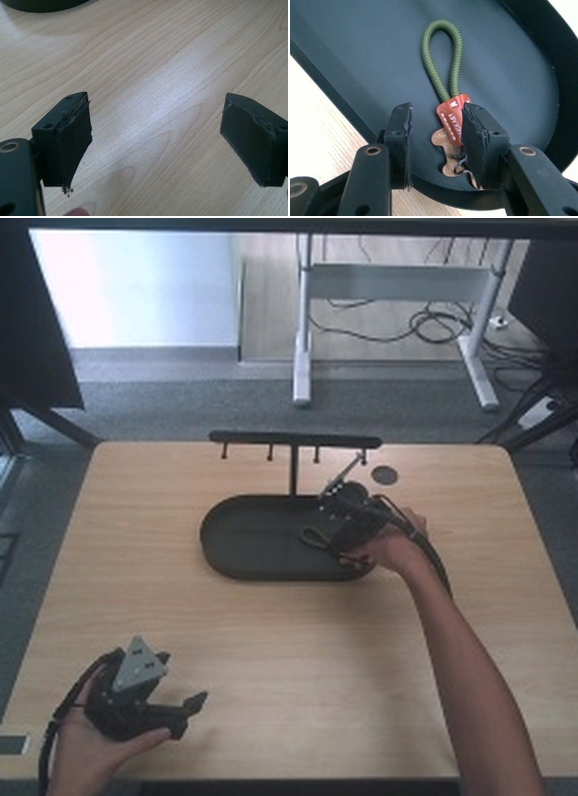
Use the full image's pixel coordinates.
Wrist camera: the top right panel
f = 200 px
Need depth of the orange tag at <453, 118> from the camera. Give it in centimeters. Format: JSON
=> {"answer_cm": 13.8}
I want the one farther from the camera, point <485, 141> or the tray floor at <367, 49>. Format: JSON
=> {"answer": "tray floor at <367, 49>"}
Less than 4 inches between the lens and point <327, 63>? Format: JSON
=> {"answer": false}
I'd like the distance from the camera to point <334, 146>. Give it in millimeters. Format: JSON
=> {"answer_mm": 144}
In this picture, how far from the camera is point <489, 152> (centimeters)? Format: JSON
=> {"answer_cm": 7.7}
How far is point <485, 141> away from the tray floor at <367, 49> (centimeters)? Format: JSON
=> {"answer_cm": 12.2}
